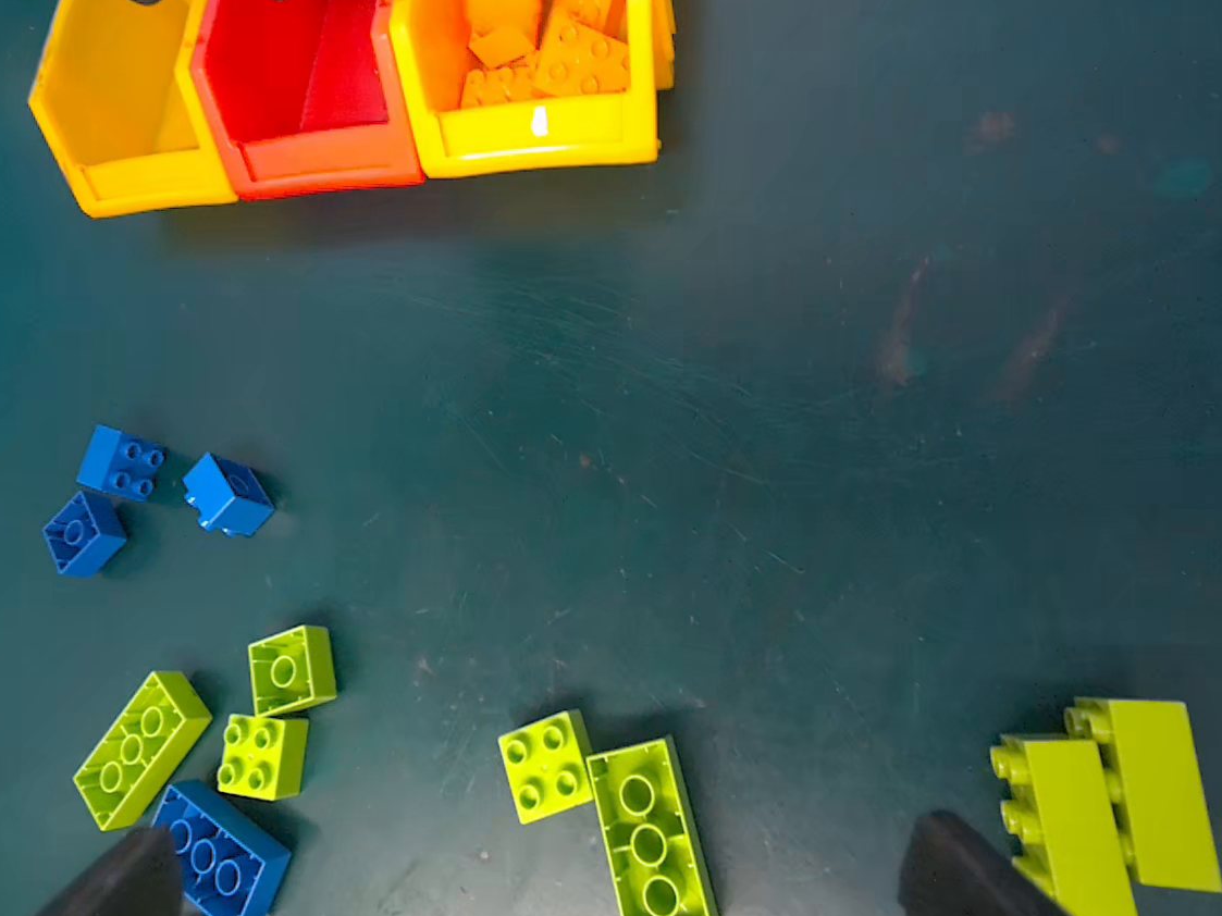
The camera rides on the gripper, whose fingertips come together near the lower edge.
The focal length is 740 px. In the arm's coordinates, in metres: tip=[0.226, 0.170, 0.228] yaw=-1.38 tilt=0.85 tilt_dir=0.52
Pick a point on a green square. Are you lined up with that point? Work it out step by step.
Green square: at (548, 746)
Going straight down, the gripper lands at: (697, 758)
Error right in the picture ≈ -0.055 m
Error up in the picture ≈ 0.005 m
Picture right, in the arm's axes = (cos(yaw), sin(yaw)) = (cos(-1.38), sin(-1.38)) = (0.190, -0.982)
Picture up, in the arm's axes = (-sin(yaw), cos(yaw)) = (0.982, 0.190)
Move = error right × picture right + error up × picture up = -0.055 × (0.190, -0.982) + 0.005 × (0.982, 0.190) = (-0.006, 0.055) m
Target = tip + move = (0.226, 0.170) + (-0.006, 0.055) = (0.220, 0.225) m
Length of the move = √((-0.006)² + 0.055²) = 0.055 m
Lined up (within 0.02 m)? 0.055 ≥ 0.02, so no
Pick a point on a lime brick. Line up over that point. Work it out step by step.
Lime brick: at (643, 805)
Going straight down, the gripper lands at: (697, 758)
Error right in the picture ≈ -0.020 m
Error up in the picture ≈ -0.014 m
Picture right, in the arm's axes = (cos(yaw), sin(yaw)) = (cos(-1.38), sin(-1.38)) = (0.190, -0.982)
Picture up, in the arm's axes = (-sin(yaw), cos(yaw)) = (0.982, 0.190)
Move = error right × picture right + error up × picture up = -0.020 × (0.190, -0.982) + (-0.014) × (0.982, 0.190) = (-0.018, 0.017) m
Target = tip + move = (0.226, 0.170) + (-0.018, 0.017) = (0.208, 0.187) m
Length of the move = √((-0.018)² + 0.017²) = 0.025 m
Lined up already (within 0.02 m)? 0.025 ≥ 0.02, so no
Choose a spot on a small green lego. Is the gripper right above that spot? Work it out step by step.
Small green lego: at (164, 719)
Going straight down, the gripper lands at: (697, 758)
Error right in the picture ≈ -0.248 m
Error up in the picture ≈ 0.014 m
Picture right, in the arm's axes = (cos(yaw), sin(yaw)) = (cos(-1.38), sin(-1.38)) = (0.190, -0.982)
Picture up, in the arm's axes = (-sin(yaw), cos(yaw)) = (0.982, 0.190)
Move = error right × picture right + error up × picture up = -0.248 × (0.190, -0.982) + 0.014 × (0.982, 0.190) = (-0.033, 0.246) m
Target = tip + move = (0.226, 0.170) + (-0.033, 0.246) = (0.193, 0.416) m
Length of the move = √((-0.033)² + 0.246²) = 0.248 m
Lined up (within 0.02 m)? 0.248 ≥ 0.02, so no
